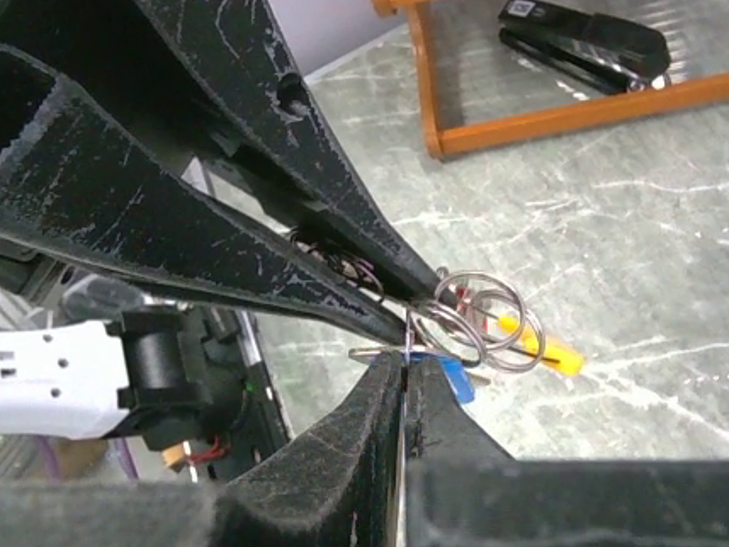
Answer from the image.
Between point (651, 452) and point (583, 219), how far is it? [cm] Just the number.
18.5
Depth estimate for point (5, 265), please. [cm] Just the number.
15.4
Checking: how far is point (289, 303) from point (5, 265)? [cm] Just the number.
6.4
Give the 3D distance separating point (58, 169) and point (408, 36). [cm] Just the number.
57.8
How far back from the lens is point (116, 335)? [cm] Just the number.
43.6
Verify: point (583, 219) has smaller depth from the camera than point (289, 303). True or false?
False.
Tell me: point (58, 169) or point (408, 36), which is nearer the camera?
point (58, 169)
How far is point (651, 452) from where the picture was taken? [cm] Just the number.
45.4
